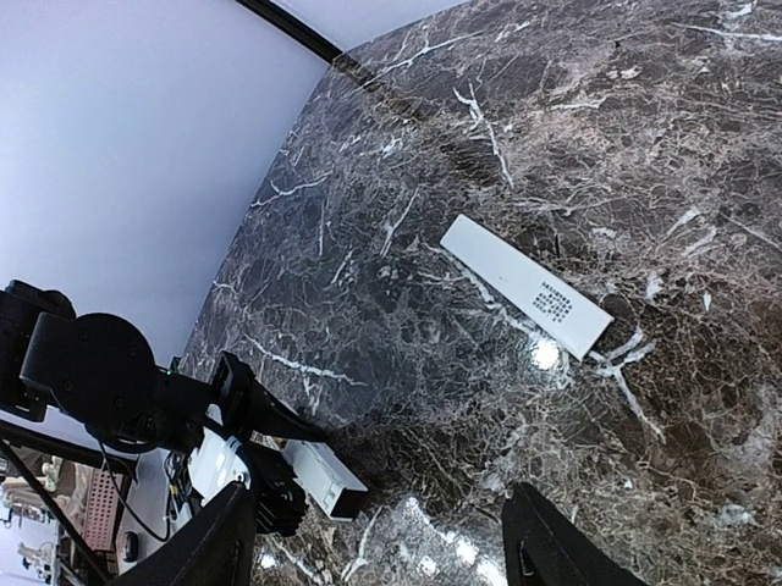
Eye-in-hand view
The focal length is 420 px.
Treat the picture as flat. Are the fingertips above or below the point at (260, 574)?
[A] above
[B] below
A

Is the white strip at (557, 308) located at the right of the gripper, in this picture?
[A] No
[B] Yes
B

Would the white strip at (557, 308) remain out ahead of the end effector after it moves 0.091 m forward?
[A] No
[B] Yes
B

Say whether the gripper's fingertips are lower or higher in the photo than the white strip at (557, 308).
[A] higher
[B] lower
B

